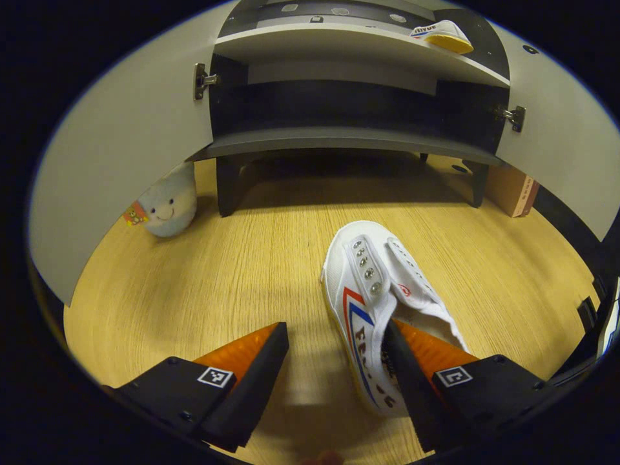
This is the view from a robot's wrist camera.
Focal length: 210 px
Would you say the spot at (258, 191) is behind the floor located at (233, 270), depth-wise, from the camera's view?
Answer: yep
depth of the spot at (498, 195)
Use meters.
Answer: 0.320 meters
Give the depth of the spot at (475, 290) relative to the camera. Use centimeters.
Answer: 18.0 centimeters
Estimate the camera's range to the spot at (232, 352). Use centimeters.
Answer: 9.6 centimeters
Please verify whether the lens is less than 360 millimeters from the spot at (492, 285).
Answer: yep
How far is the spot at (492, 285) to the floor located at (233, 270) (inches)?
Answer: 12.8 inches
